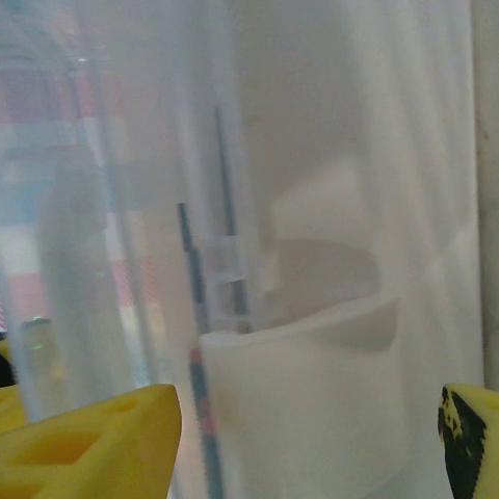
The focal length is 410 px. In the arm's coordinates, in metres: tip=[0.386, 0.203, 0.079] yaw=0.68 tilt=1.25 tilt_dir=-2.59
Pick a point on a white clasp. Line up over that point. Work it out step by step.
White clasp: at (307, 386)
Going straight down, the gripper lands at: (308, 404)
Offset right in the picture ≈ -0.005 m
Offset up in the picture ≈ 0.002 m
Picture right, in the arm's axes = (cos(yaw), sin(yaw)) = (cos(0.68), sin(0.68)) = (0.778, 0.629)
Picture up, in the arm's axes = (-sin(yaw), cos(yaw)) = (-0.629, 0.778)
Move = offset right * picture right + offset up * picture up = -0.005 * (0.778, 0.629) + 0.002 * (-0.629, 0.778) = (-0.005, -0.002) m
Target = tip + move = (0.386, 0.203) + (-0.005, -0.002) = (0.381, 0.201) m
Length of the move = sqrt((-0.005)^2 + (-0.002)^2) = 0.005 m
Lined up before moving (within 0.02 m)? 0.005 < 0.02, so yes
